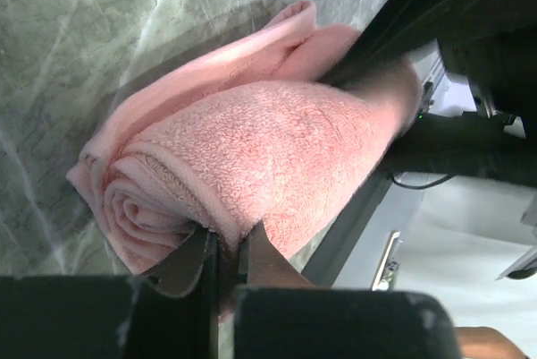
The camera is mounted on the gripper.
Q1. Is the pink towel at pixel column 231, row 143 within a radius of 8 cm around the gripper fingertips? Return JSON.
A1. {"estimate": true}

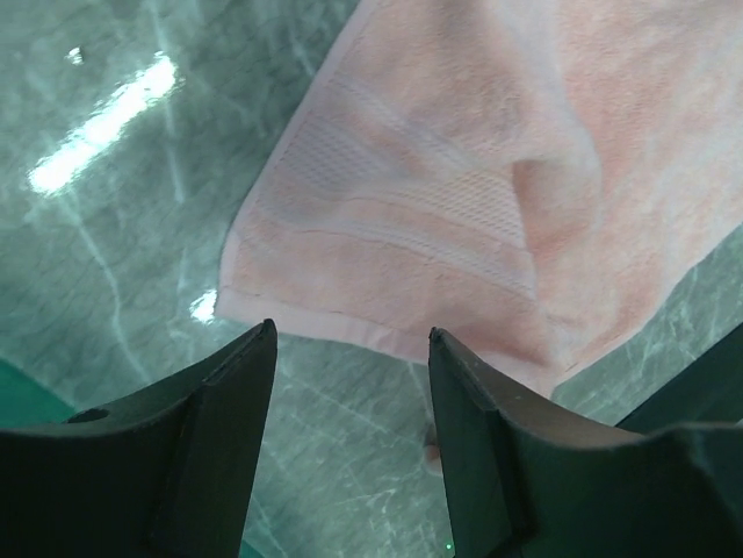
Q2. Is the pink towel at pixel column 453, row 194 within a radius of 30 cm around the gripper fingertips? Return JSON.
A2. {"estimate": true}

